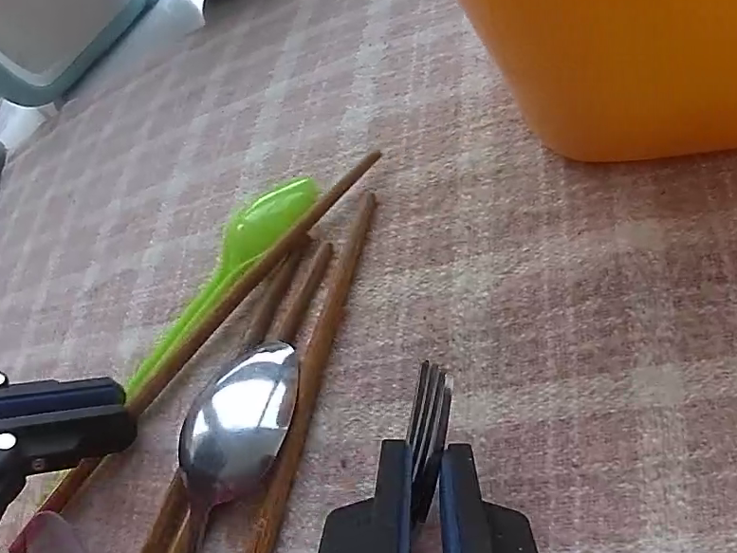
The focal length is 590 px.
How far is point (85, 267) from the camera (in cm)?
25.8
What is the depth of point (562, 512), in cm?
12.2
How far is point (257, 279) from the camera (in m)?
0.188
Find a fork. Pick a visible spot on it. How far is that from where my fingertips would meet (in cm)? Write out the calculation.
Where the fingertips would meet: pixel (420, 464), depth ≈ 12.9 cm
Fork: pixel (432, 404), depth ≈ 13.3 cm
Forward = object depth - fingertip depth = 13.3 - 12.9 = 0.4 cm
Right of the fingertips ≈ 0.3 cm
Down from the fingertips ≈ -1.3 cm
Total distance = √(forward² + right² + down²) = √(0.4² + 0.3² + (-1.3)²) = 1.4 cm
